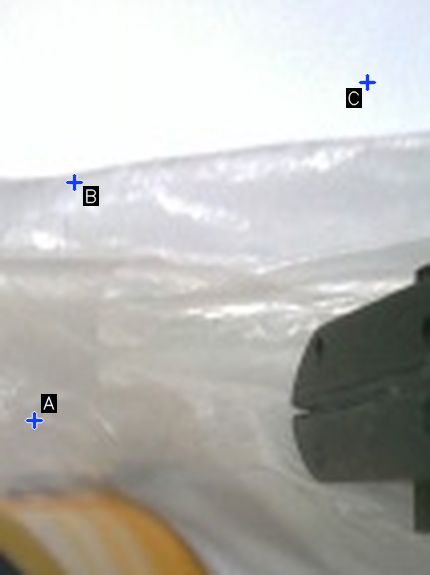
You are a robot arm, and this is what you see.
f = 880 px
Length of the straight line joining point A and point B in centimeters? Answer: approx. 3.9 cm
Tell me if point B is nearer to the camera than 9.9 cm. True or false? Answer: false
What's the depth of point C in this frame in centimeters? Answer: approx. 12.6 cm
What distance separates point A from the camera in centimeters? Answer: approx. 14.0 cm
